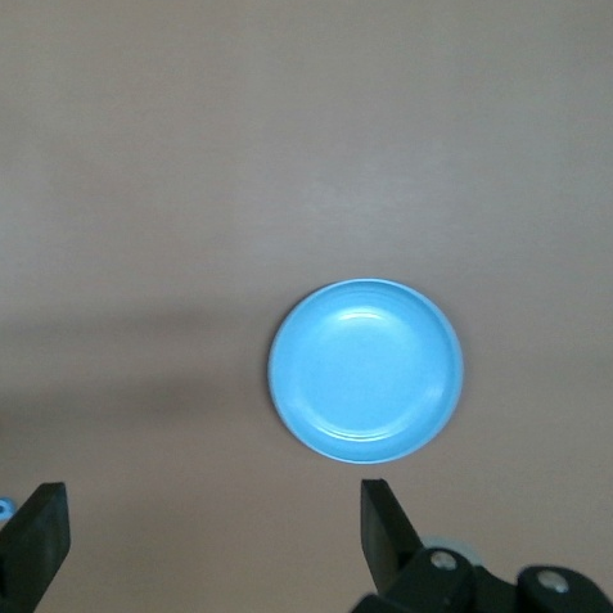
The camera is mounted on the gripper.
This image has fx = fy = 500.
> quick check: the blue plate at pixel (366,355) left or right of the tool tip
right
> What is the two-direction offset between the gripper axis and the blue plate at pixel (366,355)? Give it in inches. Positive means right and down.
[5.6, 1.4]
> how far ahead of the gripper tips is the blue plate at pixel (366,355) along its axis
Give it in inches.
14.4
